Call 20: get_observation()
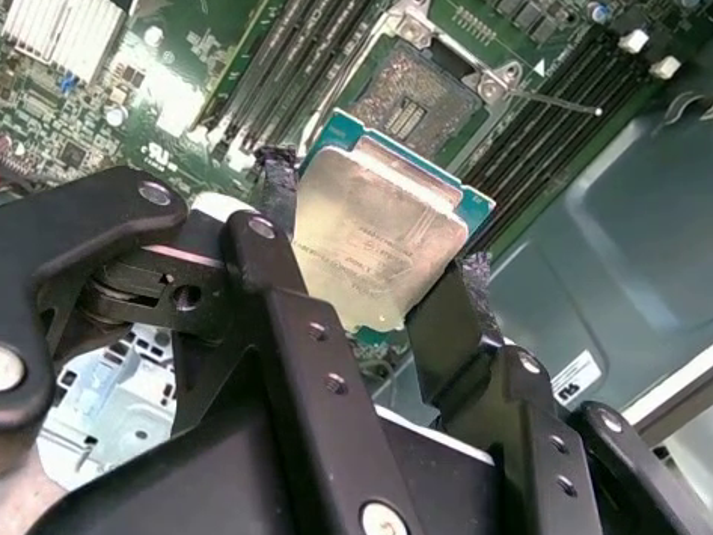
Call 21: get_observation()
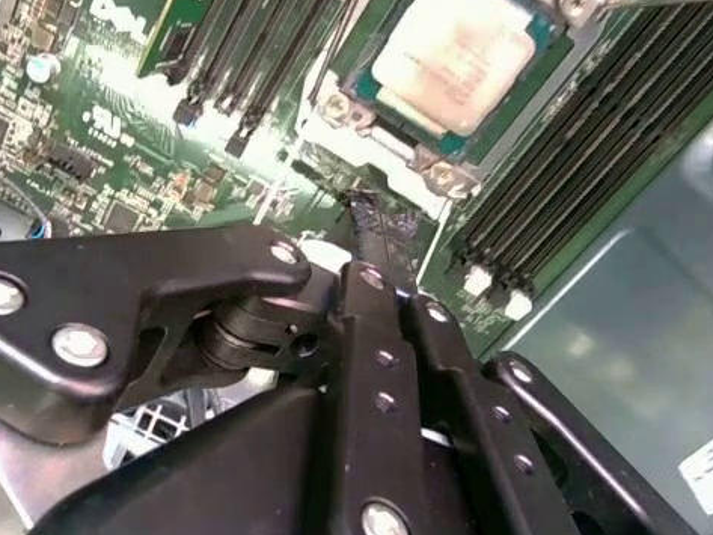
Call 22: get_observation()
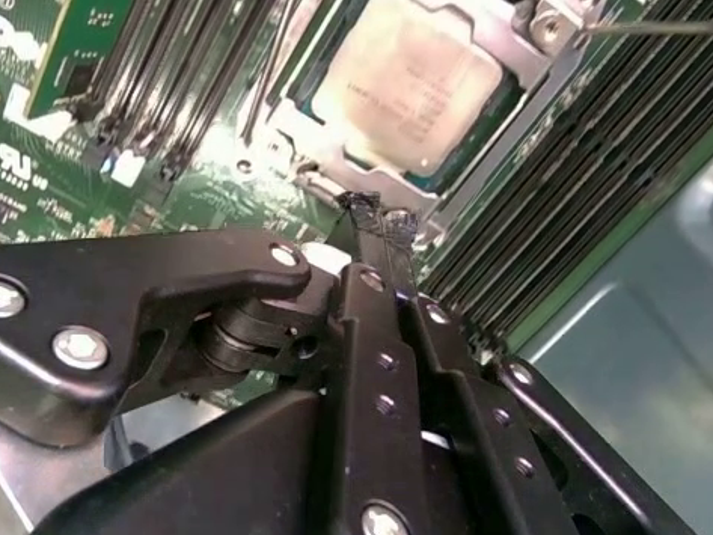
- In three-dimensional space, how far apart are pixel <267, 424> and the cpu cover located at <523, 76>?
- 13.2 cm
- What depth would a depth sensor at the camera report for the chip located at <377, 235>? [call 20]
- 14.4 cm
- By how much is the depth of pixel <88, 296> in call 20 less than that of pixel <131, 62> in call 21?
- 11.5 cm
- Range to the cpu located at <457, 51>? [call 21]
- 20.1 cm
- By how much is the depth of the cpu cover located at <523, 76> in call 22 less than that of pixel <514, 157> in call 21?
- 5.5 cm
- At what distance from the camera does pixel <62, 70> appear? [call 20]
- 28.4 cm
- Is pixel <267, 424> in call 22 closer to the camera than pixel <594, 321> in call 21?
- yes
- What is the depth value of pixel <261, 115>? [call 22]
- 17.8 cm
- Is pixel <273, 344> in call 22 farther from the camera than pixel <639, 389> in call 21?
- no
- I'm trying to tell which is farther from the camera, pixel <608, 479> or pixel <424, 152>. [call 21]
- pixel <424, 152>
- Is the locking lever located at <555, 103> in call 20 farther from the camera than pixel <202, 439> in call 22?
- yes
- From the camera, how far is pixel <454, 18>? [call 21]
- 19.6 cm
